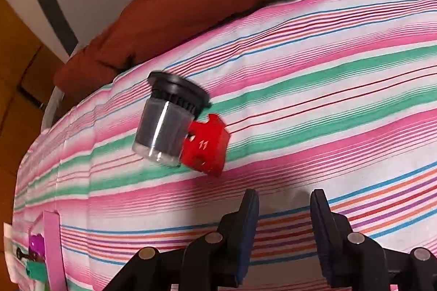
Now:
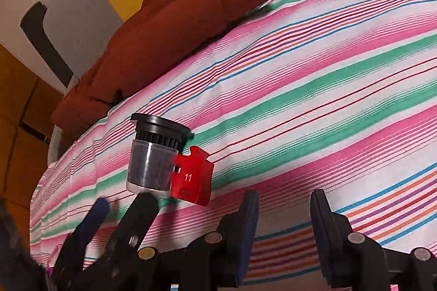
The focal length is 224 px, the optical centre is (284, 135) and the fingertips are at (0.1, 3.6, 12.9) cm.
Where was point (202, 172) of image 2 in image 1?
[218, 141]
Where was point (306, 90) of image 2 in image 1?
[332, 73]
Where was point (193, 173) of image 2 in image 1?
[208, 141]
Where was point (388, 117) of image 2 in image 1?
[411, 107]
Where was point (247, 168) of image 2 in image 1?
[267, 141]
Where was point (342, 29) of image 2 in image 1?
[369, 24]
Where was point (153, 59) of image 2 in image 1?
[174, 27]
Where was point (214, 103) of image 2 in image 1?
[237, 74]
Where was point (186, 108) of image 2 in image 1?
[205, 77]
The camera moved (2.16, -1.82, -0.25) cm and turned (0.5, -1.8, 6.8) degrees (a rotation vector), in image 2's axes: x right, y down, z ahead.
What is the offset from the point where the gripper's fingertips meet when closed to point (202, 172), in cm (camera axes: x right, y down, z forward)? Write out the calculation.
Match in image 1: (218, 141)
Lens distortion: too large to triangulate
Depth ≈ 16.5 cm
Right of the camera ≈ -6.4 cm
Down from the camera ≈ 2.9 cm
Offset = (right, down, depth) - fingertips = (-6.4, 2.9, 16.5) - (0.1, 3.6, 12.9) = (-6.5, -0.7, 3.6) cm
Between the fingers? no
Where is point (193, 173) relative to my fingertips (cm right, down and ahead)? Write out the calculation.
Match in image 1: (208, 141)
Lens distortion: too large to triangulate
Depth ≈ 16.4 cm
Right of the camera ≈ -7.1 cm
Down from the camera ≈ 3.0 cm
Offset = (right, down, depth) - fingertips = (-7.1, 3.0, 16.4) - (0.1, 3.6, 12.9) = (-7.2, -0.6, 3.5) cm
Between the fingers? no
